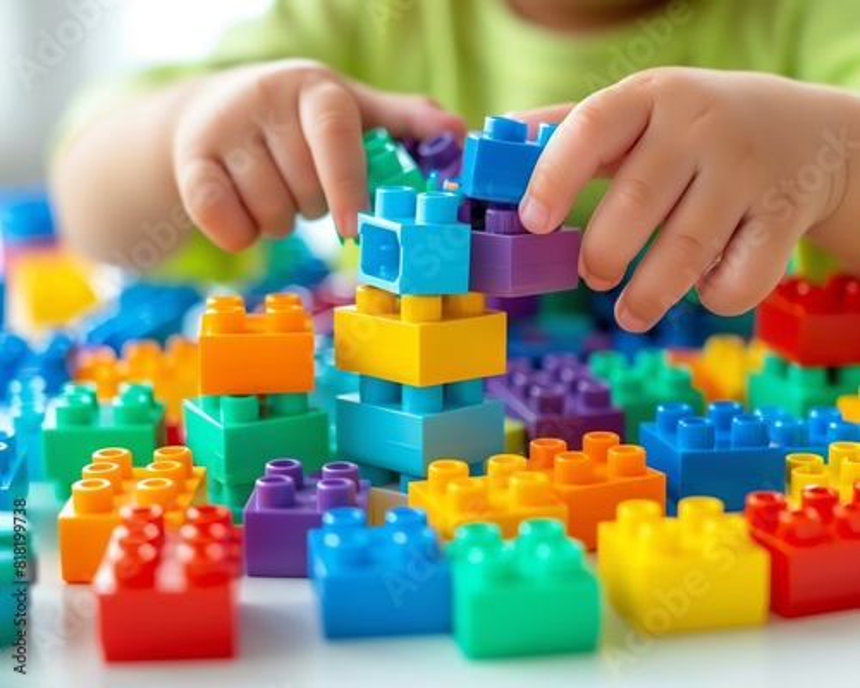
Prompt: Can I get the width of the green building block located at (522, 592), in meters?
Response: 0.031 m

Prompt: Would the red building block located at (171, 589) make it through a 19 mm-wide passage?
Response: no

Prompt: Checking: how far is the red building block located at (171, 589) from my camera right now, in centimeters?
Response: 39.9 cm

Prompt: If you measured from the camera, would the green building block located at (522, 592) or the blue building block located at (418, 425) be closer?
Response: the green building block

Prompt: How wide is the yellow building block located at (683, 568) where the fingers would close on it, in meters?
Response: 0.040 m

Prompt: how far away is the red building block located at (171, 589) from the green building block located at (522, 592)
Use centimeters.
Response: 7.6 cm

